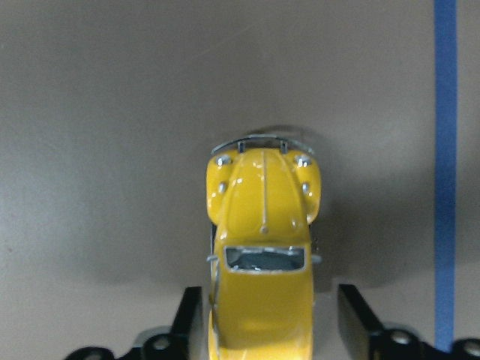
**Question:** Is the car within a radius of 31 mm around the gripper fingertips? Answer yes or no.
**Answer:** no

